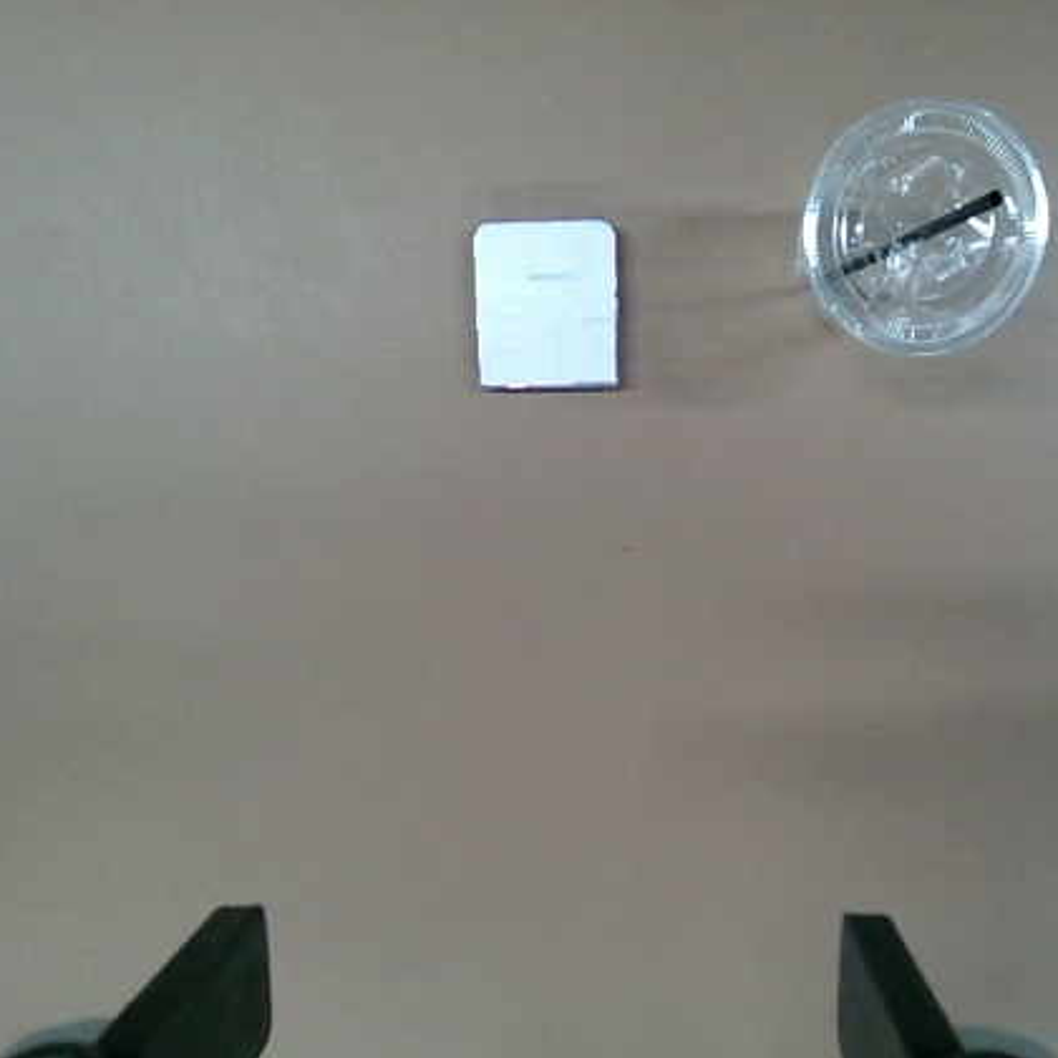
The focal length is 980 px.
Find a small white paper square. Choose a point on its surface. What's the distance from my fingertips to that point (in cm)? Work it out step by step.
Where the fingertips would meet: pixel (564, 938), depth ~ 16.4 cm
Small white paper square: pixel (547, 275), depth ~ 50.8 cm
Ahead = object depth - fingertip depth = 50.8 - 16.4 = 34.4 cm
Right of the fingertips ~ -3.1 cm
Down from the fingertips ~ -22.0 cm
Distance = sqrt(ahead**2 + right**2 + down**2) = sqrt(34.4**2 + (-3.1)**2 + (-22.0)**2) = 41.0 cm
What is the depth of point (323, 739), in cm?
58.4
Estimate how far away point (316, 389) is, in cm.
54.0
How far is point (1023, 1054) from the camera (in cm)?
62.5
